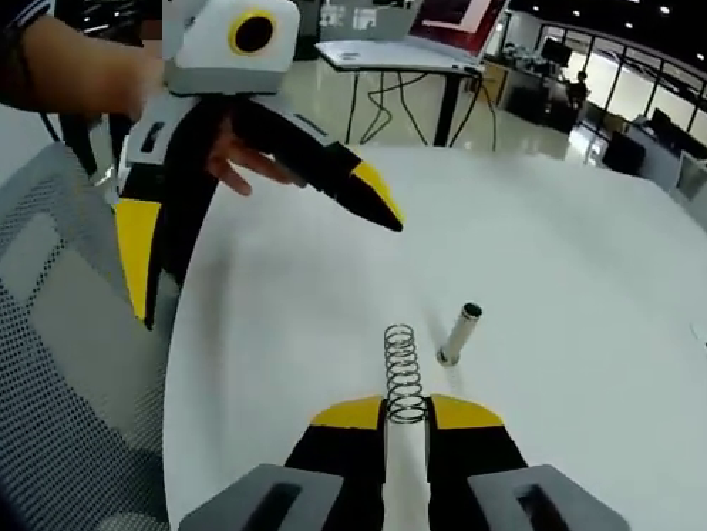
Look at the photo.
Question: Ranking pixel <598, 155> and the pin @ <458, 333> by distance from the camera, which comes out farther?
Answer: Pixel <598, 155>.

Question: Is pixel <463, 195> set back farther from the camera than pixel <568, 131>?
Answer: No.

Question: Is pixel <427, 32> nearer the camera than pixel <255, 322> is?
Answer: No.

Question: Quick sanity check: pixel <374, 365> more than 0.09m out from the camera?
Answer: Yes.

